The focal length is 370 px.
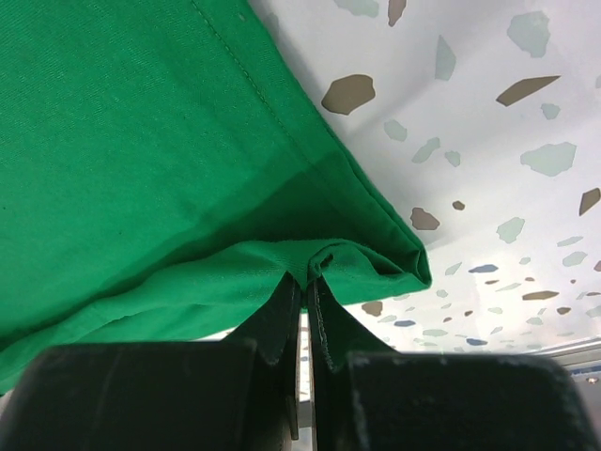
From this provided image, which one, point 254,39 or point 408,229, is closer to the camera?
point 254,39

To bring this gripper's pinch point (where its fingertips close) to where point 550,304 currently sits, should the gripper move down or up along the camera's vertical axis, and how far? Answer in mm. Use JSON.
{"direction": "down", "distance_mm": 32}

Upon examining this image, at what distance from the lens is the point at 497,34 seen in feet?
0.36

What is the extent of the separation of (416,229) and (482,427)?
16.4 centimetres

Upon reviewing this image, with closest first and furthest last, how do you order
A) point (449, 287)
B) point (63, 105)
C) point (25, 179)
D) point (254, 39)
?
point (254, 39), point (63, 105), point (25, 179), point (449, 287)

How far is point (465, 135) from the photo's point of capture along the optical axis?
139 millimetres

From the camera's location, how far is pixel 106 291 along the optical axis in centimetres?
24.2

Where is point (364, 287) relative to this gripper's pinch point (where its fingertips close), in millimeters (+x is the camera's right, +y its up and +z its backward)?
(32, -12, -48)

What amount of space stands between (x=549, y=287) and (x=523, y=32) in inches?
6.94

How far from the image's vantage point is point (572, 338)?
292 mm

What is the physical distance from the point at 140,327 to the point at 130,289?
0.150ft

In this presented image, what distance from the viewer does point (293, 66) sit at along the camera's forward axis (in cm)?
12.1

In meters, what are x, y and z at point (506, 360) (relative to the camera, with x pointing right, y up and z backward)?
(0.018, -0.012, -0.033)

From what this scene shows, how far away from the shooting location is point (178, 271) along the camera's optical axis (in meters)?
0.21

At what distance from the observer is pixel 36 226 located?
192mm

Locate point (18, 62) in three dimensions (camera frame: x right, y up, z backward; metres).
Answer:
(-0.096, 0.056, -0.121)

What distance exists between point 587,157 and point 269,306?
138 millimetres

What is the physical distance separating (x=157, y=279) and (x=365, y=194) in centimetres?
13.5

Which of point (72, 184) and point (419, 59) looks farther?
point (72, 184)

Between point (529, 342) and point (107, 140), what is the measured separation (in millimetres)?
330

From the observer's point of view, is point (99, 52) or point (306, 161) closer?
point (99, 52)

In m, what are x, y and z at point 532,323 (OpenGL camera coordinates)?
(0.167, -0.068, -0.271)

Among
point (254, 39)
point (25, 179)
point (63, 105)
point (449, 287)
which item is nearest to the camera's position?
point (254, 39)

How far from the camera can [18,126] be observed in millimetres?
142

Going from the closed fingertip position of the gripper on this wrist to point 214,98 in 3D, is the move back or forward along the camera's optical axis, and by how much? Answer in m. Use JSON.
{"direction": "back", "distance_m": 0.020}

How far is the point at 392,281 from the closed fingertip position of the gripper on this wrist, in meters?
0.06

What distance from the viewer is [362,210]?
0.17 metres
